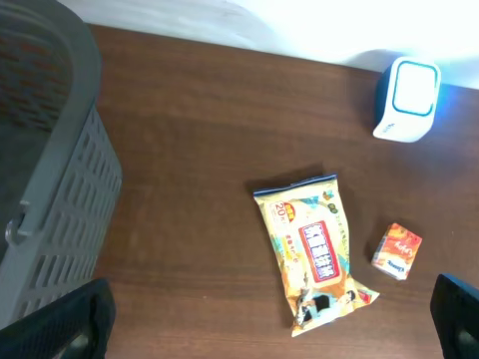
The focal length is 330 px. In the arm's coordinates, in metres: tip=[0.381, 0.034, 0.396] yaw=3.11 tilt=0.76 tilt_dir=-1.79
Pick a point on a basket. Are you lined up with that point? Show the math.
Basket: pixel (36, 184)
Where the gripper would land, going straight down: (227, 279)
Offset right in the image: about -0.135 m
Offset up in the image: about 0.060 m
Image right, in the arm's axes = (cos(yaw), sin(yaw)) = (cos(3.11), sin(3.11)) = (-1.000, 0.032)
Image up, in the arm's axes = (-sin(yaw), cos(yaw)) = (-0.032, -1.000)
Move = offset right * image right + offset up * image up = -0.135 * (-1.000, 0.032) + 0.060 * (-0.032, -1.000) = (0.133, -0.064) m
Goal = tip + move = (0.381, 0.034) + (0.133, -0.064) = (0.514, -0.030) m
Length of the move = sqrt(0.133^2 + (-0.064)^2) = 0.148 m
Lined up (within 0.02 m)? 0.148 >= 0.02, so no
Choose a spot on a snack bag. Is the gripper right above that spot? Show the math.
Snack bag: pixel (301, 207)
Where the gripper would land, going straight down: (227, 279)
Offset right in the image: about 0.106 m
Offset up in the image: about 0.107 m
Image right, in the arm's axes = (cos(yaw), sin(yaw)) = (cos(3.11), sin(3.11)) = (-1.000, 0.032)
Image up, in the arm's axes = (-sin(yaw), cos(yaw)) = (-0.032, -1.000)
Move = offset right * image right + offset up * image up = 0.106 * (-1.000, 0.032) + 0.107 * (-0.032, -1.000) = (-0.109, -0.104) m
Goal = tip + move = (0.381, 0.034) + (-0.109, -0.104) = (0.272, -0.070) m
Length of the move = sqrt((-0.109)^2 + (-0.104)^2) = 0.151 m
Lined up (within 0.02 m)? 0.151 >= 0.02, so no
